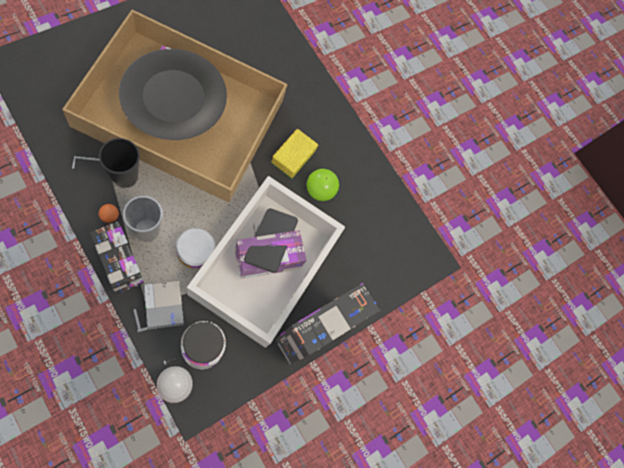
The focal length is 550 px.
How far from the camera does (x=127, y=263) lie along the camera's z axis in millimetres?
1077

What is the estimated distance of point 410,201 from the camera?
133.5 centimetres

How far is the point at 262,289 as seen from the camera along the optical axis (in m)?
1.191

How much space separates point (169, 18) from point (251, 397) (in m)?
0.935

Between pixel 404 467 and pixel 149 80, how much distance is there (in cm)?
151.6

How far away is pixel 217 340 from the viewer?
1.033 meters

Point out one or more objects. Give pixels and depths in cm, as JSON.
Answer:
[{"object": "ball", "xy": [108, 213], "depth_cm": 113.4}, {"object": "plate", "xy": [173, 94], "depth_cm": 123.0}, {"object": "can", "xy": [194, 247], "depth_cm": 115.4}, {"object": "jar", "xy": [202, 344], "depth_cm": 102.5}]

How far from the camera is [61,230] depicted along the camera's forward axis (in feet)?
6.297

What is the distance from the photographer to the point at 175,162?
1.160m

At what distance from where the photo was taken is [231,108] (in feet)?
4.292

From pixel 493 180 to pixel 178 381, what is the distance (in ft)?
5.716

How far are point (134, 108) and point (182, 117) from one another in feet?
0.349

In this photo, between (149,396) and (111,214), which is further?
(149,396)

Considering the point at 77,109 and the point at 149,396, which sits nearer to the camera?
the point at 77,109

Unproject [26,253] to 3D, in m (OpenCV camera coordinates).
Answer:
(-1.001, 0.067, 1.871)

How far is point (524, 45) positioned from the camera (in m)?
2.621

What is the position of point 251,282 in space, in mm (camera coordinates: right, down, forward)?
(-133, 106, 1190)

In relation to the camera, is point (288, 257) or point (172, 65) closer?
point (288, 257)
